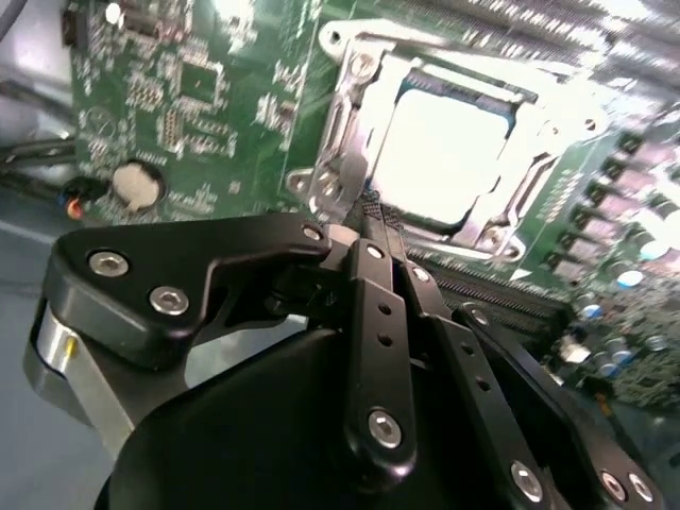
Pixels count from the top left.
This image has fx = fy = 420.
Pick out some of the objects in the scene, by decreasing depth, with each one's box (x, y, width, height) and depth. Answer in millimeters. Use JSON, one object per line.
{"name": "black cable", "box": [0, 171, 61, 32], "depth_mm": 211}
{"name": "black cable", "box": [0, 154, 76, 18], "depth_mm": 193}
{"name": "black cable", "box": [0, 137, 75, 23], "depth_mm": 191}
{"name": "black cable", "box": [0, 79, 73, 46], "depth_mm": 187}
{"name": "green motherboard", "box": [67, 0, 613, 408], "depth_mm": 159}

